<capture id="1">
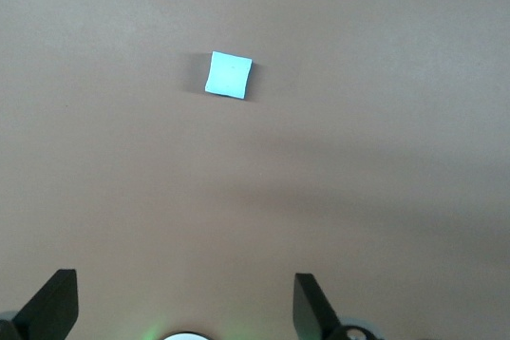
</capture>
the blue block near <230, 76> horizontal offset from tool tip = Right: 4.1 cm
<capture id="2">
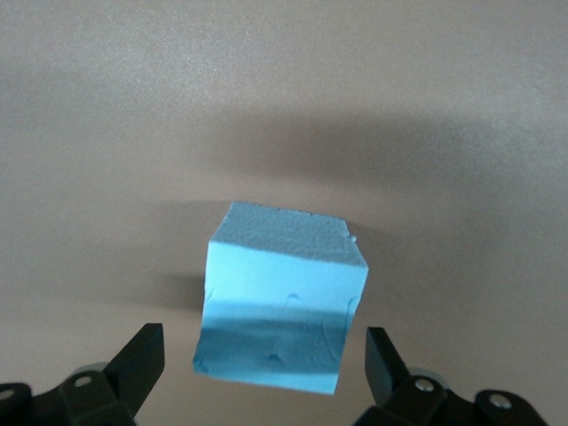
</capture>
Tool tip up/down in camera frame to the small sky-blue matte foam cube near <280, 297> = Up
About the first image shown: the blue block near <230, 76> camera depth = 55.3 cm
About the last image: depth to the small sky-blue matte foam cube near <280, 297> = 13.2 cm
